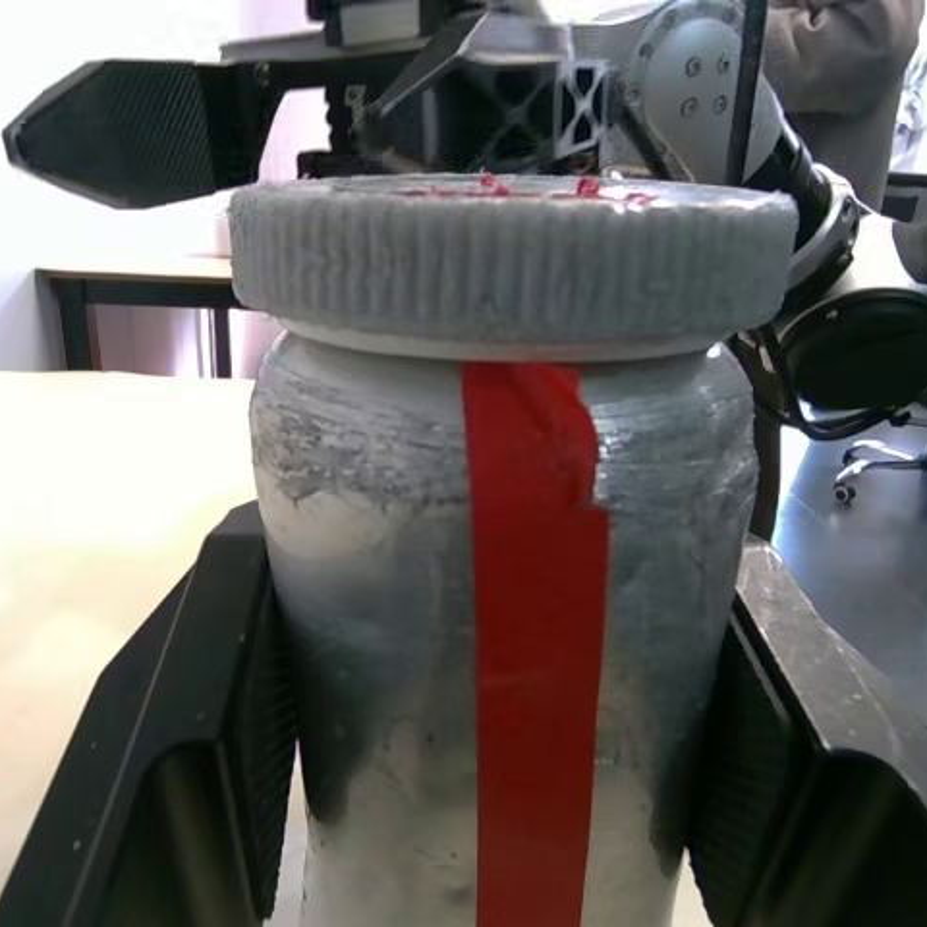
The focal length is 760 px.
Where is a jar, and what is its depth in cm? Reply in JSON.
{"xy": [487, 329], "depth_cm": 5.6}
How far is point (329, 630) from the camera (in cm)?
6.7
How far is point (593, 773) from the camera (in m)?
0.065
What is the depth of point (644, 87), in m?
0.234
